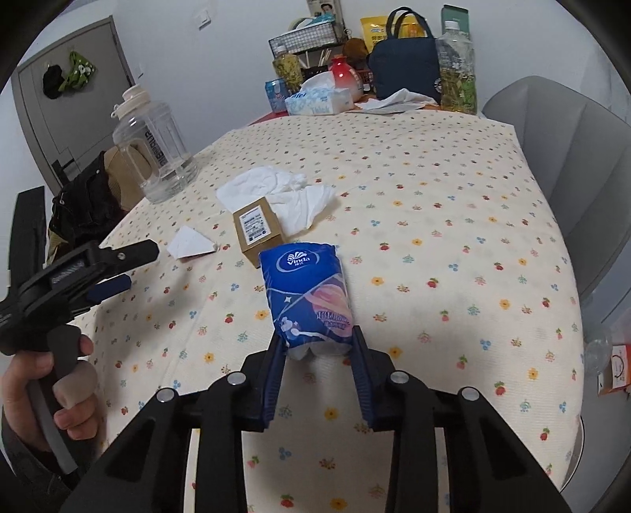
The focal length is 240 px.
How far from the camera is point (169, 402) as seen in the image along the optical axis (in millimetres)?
60

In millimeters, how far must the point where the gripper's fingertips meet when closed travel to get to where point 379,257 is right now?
75

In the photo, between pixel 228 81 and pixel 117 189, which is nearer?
pixel 117 189

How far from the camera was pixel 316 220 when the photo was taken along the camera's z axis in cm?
21.2

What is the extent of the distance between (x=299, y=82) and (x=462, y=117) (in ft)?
1.773

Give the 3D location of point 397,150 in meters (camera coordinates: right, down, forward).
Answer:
(0.108, -0.158, 0.277)

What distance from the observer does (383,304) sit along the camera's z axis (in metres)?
0.144

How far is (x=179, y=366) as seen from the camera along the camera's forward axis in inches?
5.66

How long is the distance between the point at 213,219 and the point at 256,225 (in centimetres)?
11.4

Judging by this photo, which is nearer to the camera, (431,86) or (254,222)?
(254,222)

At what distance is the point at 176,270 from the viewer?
0.216 m

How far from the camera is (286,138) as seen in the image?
0.397 meters

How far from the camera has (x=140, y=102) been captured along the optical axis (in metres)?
0.248

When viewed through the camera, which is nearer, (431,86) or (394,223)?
(394,223)

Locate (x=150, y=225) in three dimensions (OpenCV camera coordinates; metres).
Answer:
(-0.253, -0.069, 0.306)

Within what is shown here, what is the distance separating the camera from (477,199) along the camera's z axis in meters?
0.188

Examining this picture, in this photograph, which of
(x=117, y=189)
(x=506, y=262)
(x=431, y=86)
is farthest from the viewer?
(x=117, y=189)

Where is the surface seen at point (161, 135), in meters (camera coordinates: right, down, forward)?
(-0.258, -0.225, 0.298)

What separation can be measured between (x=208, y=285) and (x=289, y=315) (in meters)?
0.102

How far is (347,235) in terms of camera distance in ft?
0.626

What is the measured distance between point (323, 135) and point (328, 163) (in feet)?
0.408

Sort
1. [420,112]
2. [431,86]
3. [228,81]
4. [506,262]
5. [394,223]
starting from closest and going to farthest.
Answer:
[506,262] < [394,223] < [420,112] < [431,86] < [228,81]

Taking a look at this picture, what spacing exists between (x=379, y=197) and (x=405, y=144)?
14.3cm

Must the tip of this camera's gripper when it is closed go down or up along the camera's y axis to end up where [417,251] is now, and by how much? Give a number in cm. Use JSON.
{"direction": "up", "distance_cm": 5.0}

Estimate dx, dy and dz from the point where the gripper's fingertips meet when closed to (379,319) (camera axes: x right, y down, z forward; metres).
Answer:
(0.037, -0.008, 0.010)

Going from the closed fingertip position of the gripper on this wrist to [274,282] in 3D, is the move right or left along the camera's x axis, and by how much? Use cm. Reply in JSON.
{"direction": "left", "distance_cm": 2.5}

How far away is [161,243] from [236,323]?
0.186 metres
